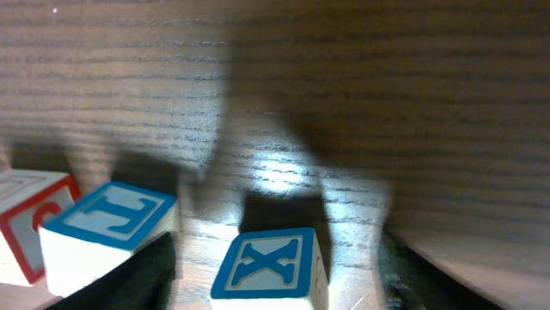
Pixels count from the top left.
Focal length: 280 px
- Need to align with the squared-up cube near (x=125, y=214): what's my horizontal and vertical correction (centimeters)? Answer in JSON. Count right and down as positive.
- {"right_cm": -4.9, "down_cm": -1.4}
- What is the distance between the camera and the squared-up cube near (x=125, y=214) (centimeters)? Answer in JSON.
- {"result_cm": 9.2}
